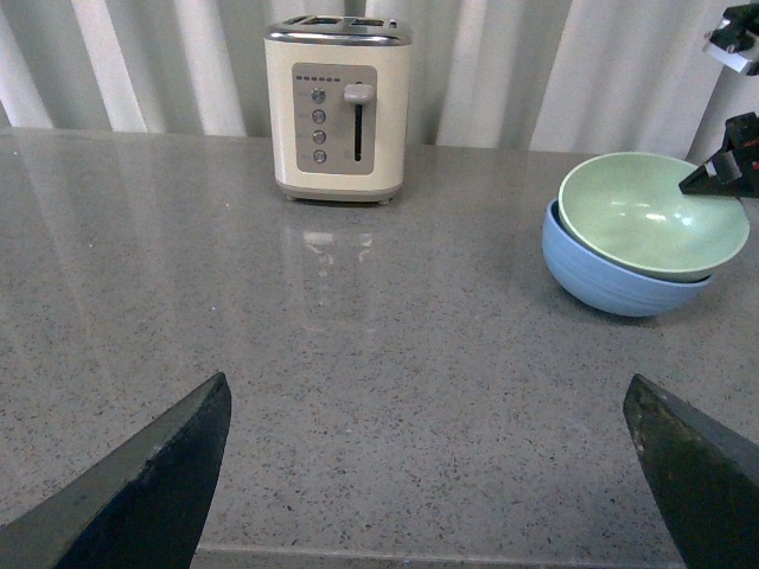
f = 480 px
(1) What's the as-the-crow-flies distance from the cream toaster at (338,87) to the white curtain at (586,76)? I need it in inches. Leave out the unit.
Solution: 17.9
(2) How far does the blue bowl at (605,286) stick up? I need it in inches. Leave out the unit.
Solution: 2.7
